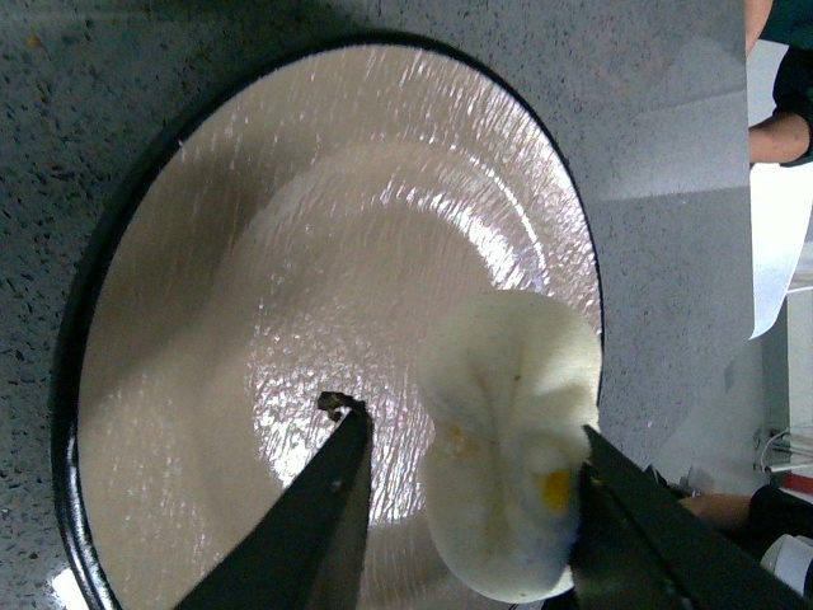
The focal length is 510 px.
Where does the plate at [254, 318] sit, left or right, with respect to the gripper?
Answer: Left
How far do the arm's fingertips sit from the bun at [507, 446] in cm?
Answer: Approximately 1.7 centimeters
Tell me the distance between the camera and the plate at [254, 318]. Use cm.
Answer: Approximately 14.9 centimeters
